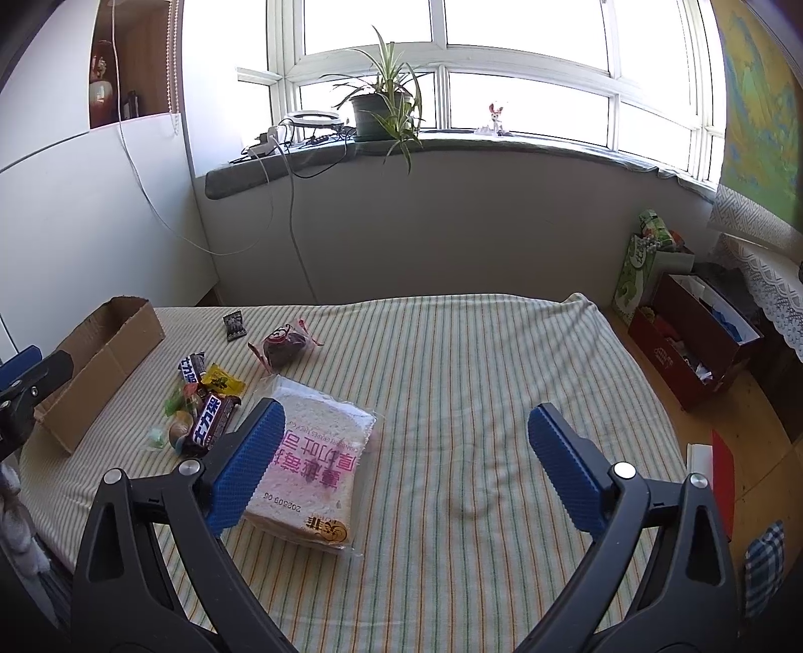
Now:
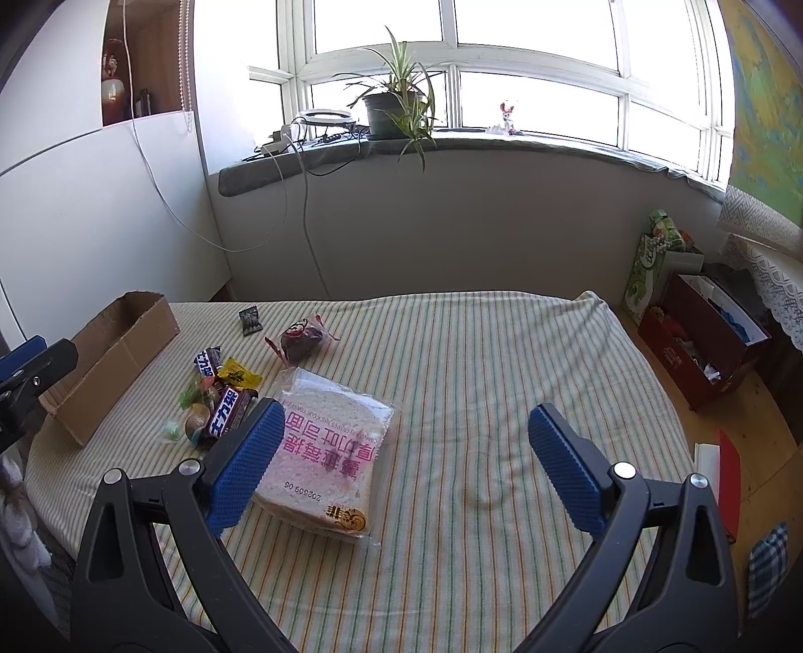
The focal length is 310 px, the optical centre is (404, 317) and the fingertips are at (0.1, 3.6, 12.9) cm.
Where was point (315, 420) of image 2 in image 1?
[295, 429]
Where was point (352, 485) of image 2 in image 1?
[333, 496]
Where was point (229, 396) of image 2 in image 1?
[212, 403]
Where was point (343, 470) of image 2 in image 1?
[324, 480]
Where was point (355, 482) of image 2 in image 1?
[336, 492]
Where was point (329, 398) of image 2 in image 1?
[310, 406]
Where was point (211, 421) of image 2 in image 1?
[194, 428]
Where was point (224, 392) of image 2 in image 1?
[207, 399]
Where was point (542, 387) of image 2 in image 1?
[529, 393]
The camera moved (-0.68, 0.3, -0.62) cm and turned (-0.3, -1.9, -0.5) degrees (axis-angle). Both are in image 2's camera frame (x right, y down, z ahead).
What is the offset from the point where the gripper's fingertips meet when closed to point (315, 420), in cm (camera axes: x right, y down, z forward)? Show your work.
Same point in image 1: (295, 429)
Lens distortion: small
With the camera's turn undone = (295, 429) rotated by (0.3, 1.9, 0.5) degrees = (306, 425)
Shift in x = 306 − 315 = -9 px, too small to triangulate
Depth by eye ≈ 19.7 cm
Right of the camera ≈ -6.0 cm
Down from the camera ≈ 7.0 cm
From the fingertips = (right, down, depth) − fingertips = (-6.0, 7.0, 19.7) − (0.1, 3.6, 12.9) = (-6.1, 3.4, 6.8) cm
Would closing now pinch that exact spot? no
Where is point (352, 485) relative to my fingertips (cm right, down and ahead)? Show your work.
Same point in image 1: (333, 496)
Lens distortion: too large to triangulate
Depth by eye ≈ 17.4 cm
Right of the camera ≈ -3.3 cm
Down from the camera ≈ 10.7 cm
From the fingertips = (right, down, depth) − fingertips = (-3.3, 10.7, 17.4) − (0.1, 3.6, 12.9) = (-3.4, 7.1, 4.5) cm
Would closing now pinch that exact spot? no
